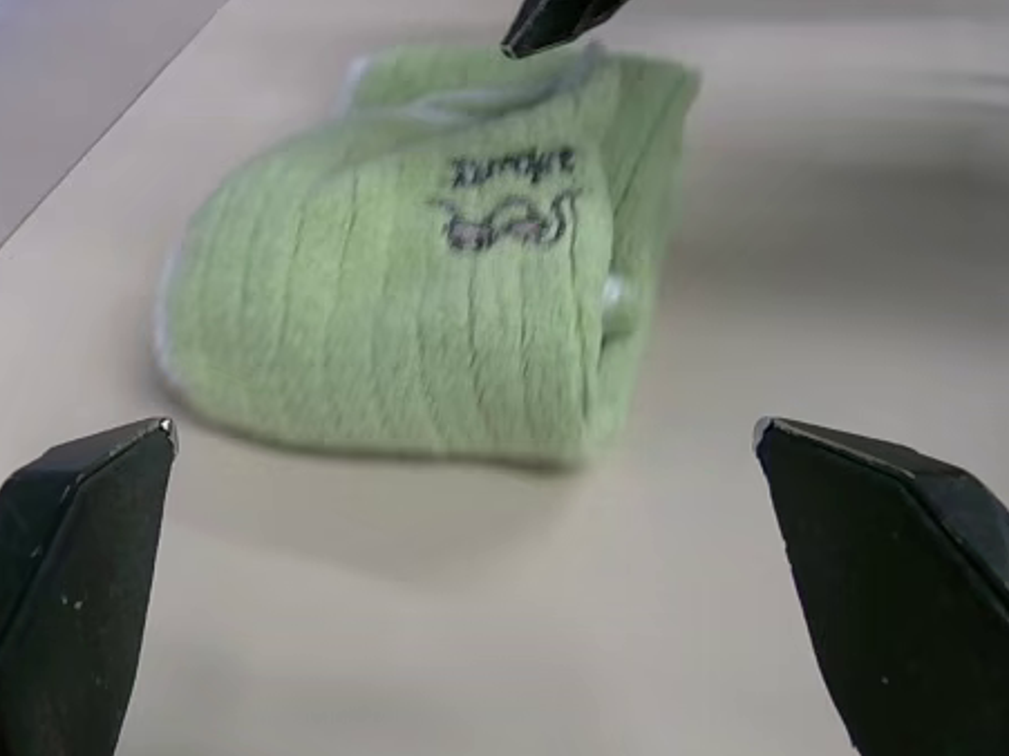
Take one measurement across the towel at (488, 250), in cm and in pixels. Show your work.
Actual size ≈ 13.2 cm
Edge pixels: (189, 232), (657, 261)
Size in the image = √((657 − 189)² + (261 − 232)²) = 469 px
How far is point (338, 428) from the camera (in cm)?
23.6
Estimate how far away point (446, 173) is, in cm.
24.2
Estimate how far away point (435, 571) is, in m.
0.222
